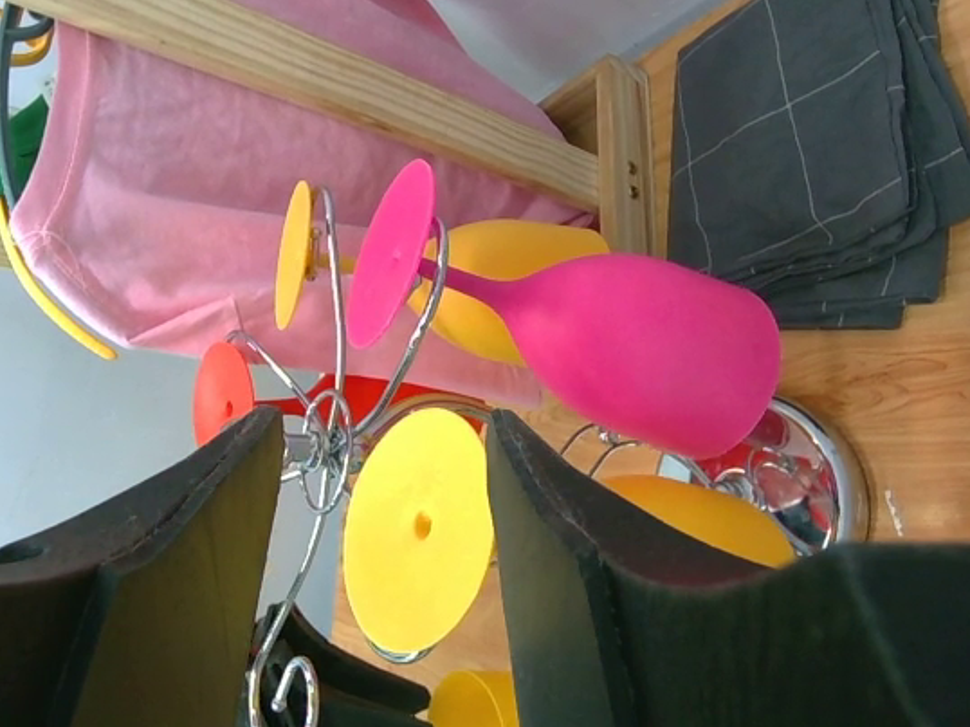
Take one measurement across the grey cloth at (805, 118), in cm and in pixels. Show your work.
Actual span ≈ 20.9 cm
Endpoints: (675, 118), (967, 118)
Apparent span = 967 - 675 = 292 px
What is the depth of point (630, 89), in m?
0.620
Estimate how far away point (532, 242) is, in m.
0.367
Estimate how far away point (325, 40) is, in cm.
47.3
